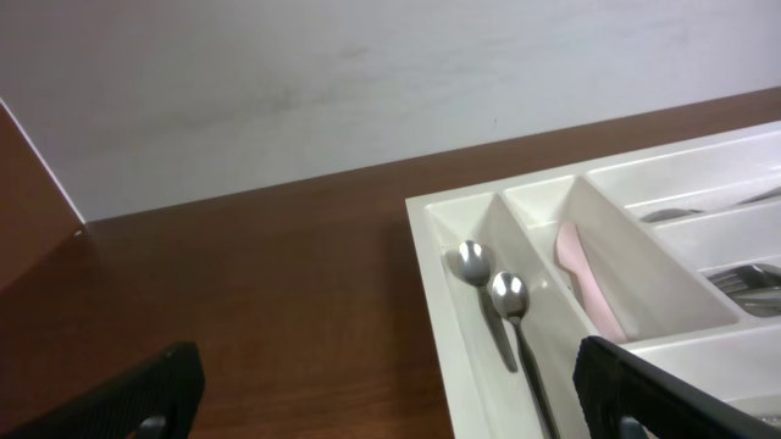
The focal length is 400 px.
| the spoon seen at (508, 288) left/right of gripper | right |
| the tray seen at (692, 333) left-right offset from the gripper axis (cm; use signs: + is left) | -17.1 |
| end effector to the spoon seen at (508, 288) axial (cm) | 18.5 |
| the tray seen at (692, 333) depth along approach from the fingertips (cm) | 10.1 |
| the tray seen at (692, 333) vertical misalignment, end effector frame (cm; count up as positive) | -8.3 |
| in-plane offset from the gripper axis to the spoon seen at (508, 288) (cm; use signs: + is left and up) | [-9.1, -11.2] |
